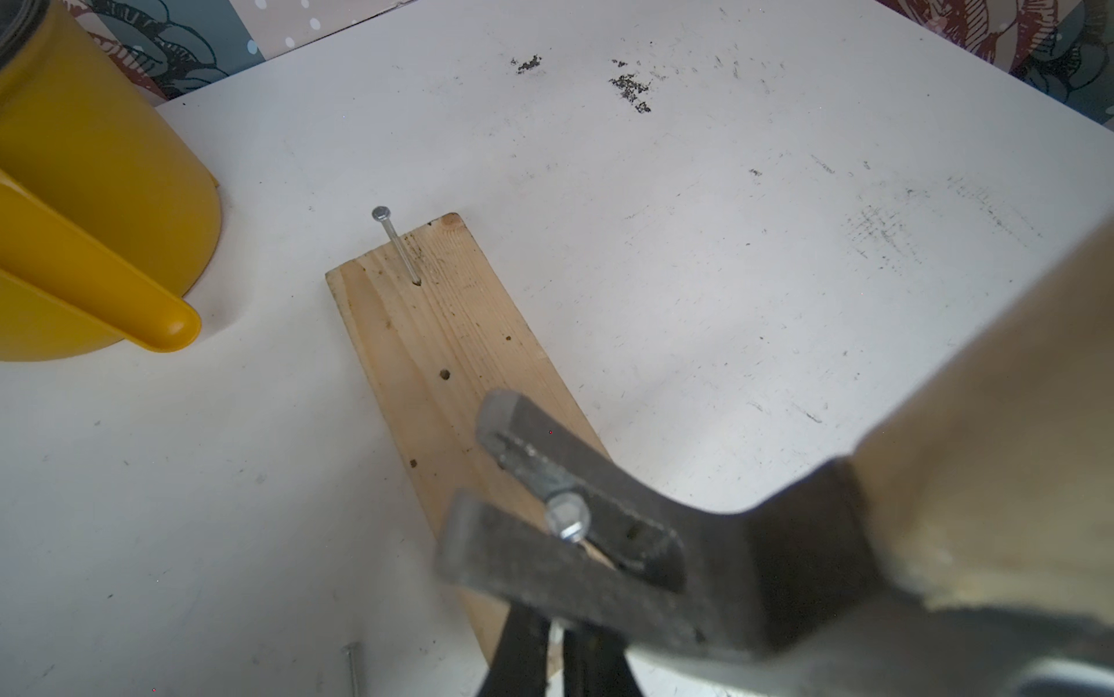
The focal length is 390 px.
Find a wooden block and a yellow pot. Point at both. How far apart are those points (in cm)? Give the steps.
Wooden block: pixel (442, 337), depth ≈ 19.4 cm
Yellow pot: pixel (110, 204), depth ≈ 18.8 cm
Offset in the image plane ≈ 17.0 cm
Depth offset = 19.4 − 18.8 = 0.6 cm
Distance = √(offset in the image plane² + depth offset²) = √(17.0² + 0.6²) = 17.0 cm
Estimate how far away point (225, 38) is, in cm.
34.8
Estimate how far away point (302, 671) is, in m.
0.173
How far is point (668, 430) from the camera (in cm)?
21.8
